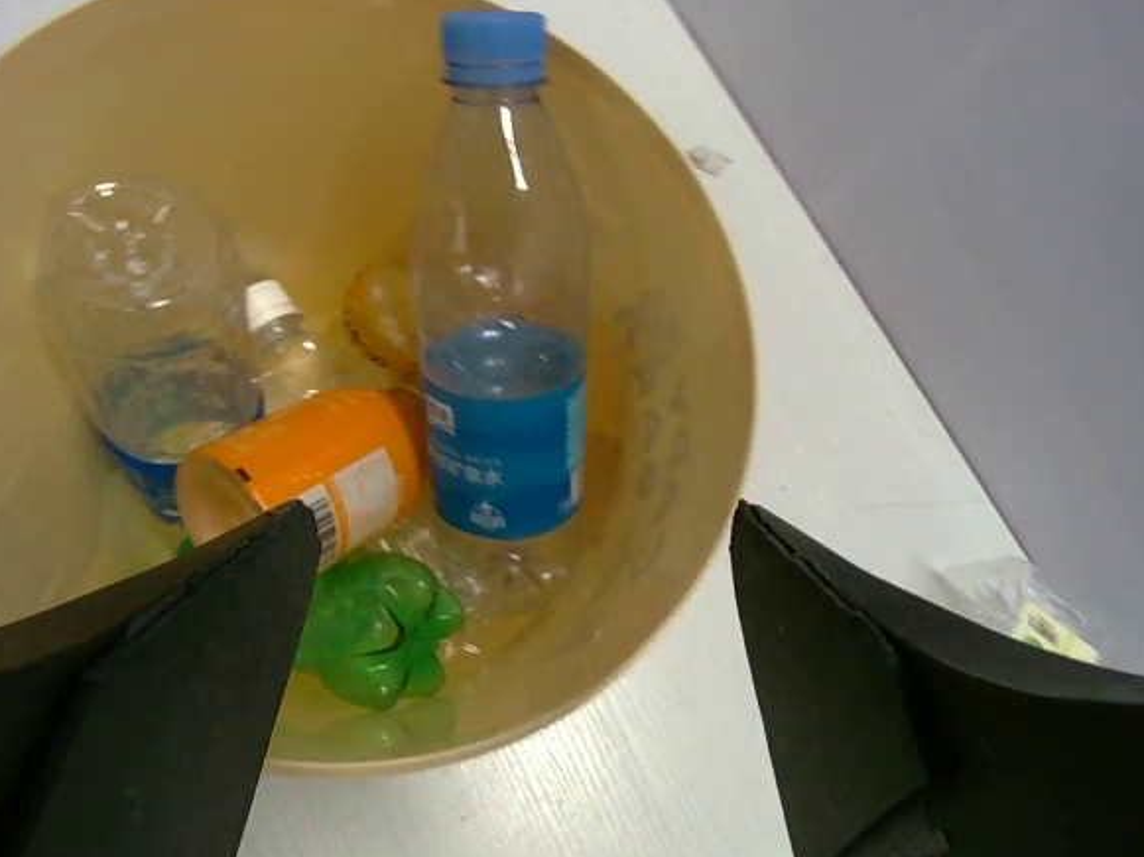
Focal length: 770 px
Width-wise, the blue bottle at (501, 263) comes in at 6.2 centimeters.
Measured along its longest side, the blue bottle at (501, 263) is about 19.7 centimeters.
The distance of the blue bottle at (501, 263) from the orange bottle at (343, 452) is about 9.3 centimeters.
